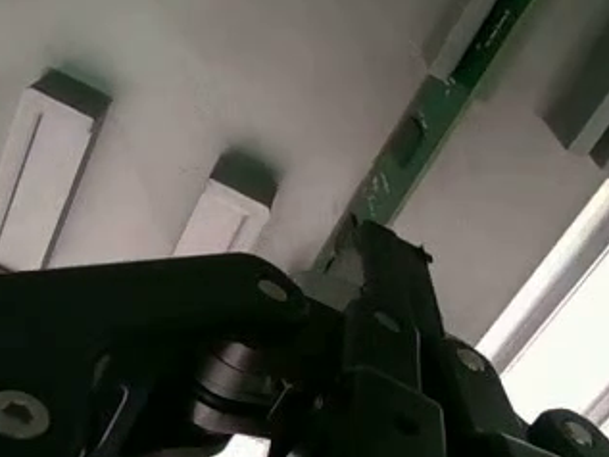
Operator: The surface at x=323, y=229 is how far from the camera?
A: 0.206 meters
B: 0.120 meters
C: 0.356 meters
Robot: A
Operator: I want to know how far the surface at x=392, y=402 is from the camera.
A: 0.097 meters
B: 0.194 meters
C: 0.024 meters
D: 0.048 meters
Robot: A
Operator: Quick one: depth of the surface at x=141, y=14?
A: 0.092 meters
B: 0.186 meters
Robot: B
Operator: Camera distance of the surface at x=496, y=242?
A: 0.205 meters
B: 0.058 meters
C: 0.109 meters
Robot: A
